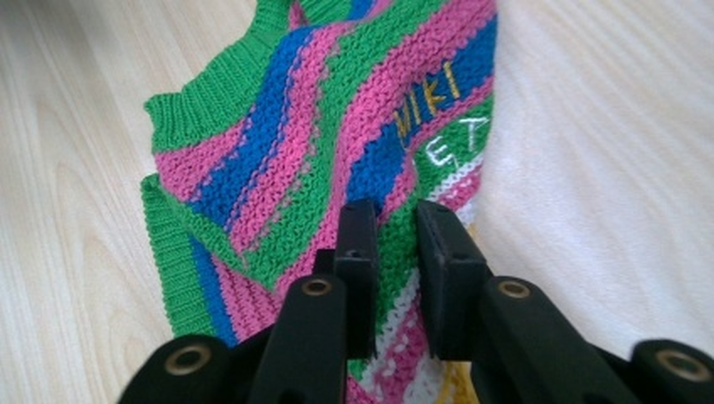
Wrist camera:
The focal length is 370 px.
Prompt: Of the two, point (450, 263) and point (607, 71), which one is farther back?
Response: point (607, 71)

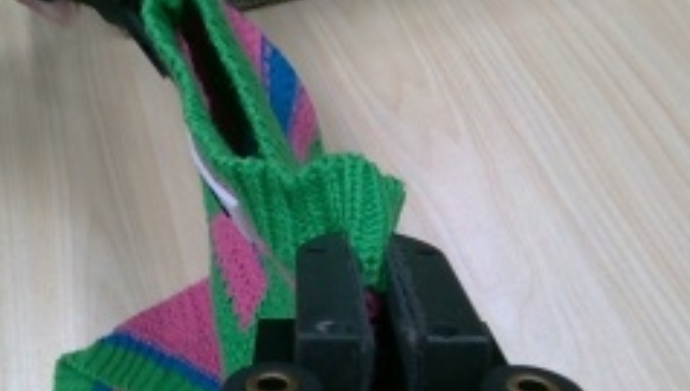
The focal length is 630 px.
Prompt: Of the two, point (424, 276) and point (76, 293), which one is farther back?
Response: point (76, 293)

